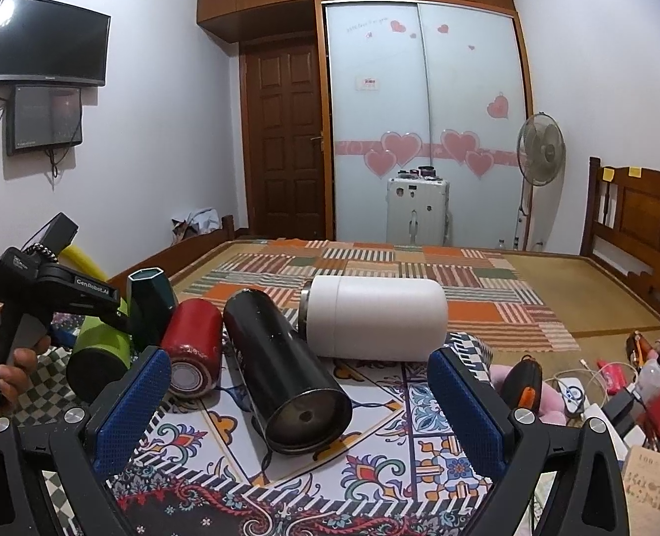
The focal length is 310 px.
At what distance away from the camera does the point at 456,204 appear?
201.8cm

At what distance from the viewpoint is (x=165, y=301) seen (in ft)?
1.013

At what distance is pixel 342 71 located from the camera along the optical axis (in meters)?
1.835

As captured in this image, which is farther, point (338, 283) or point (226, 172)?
point (226, 172)

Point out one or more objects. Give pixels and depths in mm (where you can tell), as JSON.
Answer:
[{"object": "striped mat", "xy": [386, 265], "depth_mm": 1111}, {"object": "white cup", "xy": [376, 317], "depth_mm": 263}, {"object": "fan", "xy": [542, 146], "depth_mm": 1307}, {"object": "black cup", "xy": [287, 374], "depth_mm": 189}, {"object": "wooden headboard", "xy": [643, 220]}, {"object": "patterned cloth", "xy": [356, 472], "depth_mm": 175}]

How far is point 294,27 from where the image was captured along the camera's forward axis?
210.3cm

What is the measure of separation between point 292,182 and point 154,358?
2796 mm

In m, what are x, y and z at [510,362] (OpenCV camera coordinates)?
(0.385, 0.197, 0.543)

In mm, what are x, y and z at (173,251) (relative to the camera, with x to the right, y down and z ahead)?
(-572, -61, 1018)

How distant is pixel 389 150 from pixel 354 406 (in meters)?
2.015

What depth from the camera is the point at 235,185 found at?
2.810m

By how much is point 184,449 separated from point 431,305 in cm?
23.6

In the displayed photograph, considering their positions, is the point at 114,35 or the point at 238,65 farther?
the point at 238,65

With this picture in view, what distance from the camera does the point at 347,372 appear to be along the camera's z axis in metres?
0.283

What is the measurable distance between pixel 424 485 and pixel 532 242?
2.253 m

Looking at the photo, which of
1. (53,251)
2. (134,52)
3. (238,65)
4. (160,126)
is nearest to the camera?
(53,251)

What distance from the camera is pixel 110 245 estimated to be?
130.2cm

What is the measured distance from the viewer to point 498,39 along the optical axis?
150.3 cm
